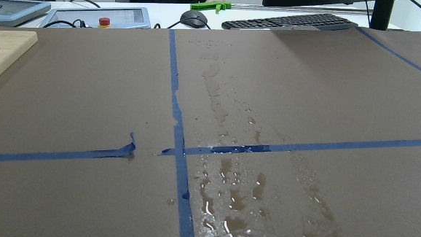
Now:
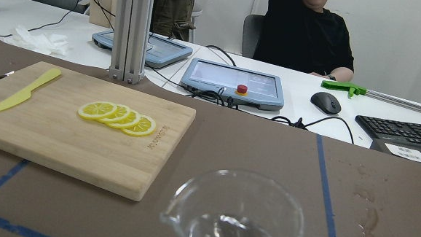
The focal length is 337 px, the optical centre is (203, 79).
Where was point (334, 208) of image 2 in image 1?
[180, 71]
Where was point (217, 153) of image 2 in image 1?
[61, 60]
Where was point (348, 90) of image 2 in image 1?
[215, 7]
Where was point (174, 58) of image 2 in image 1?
[29, 14]
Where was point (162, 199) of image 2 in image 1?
out of view
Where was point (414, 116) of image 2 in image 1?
[273, 14]
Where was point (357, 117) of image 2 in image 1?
[222, 24]
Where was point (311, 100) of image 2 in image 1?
[180, 22]
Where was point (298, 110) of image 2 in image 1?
hidden
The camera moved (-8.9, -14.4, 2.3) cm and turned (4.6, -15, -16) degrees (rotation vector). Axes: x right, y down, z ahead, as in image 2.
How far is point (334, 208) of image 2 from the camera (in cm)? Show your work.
Same point in image 1: (180, 71)
Lens distortion: small
Without the rotation = (180, 71) rotated by (-4.6, 15, 16) degrees = (267, 104)
Disparity in y = 104 − 208 = -104 px
Pixels from centre = 104 − 79 = 25 px
Depth = (focal length × move down − pixels from centre × move ahead) / disparity = (337 × (-14.4) − 25 × 2.3) / (-104) = (-4852.8 − 57.5) / (-104) = -4910.3 / (-104) = 47.2 cm
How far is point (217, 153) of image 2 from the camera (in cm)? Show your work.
Same point in image 1: (61, 60)
Lens distortion: small
Without the rotation = (61, 60) rotated by (-4.6, 15, 16) degrees = (162, 63)
Disparity in y = 63 − 153 = -90 px
Pixels from centre = 63 − 79 = -16 px
Depth = (focal length × move down − pixels from centre × move ahead) / disparity = (337 × (-14.4) − (-16) × 2.3) / (-90) = (-4852.8 − (-36.8)) / (-90) = -4816 / (-90) = 53.5 cm
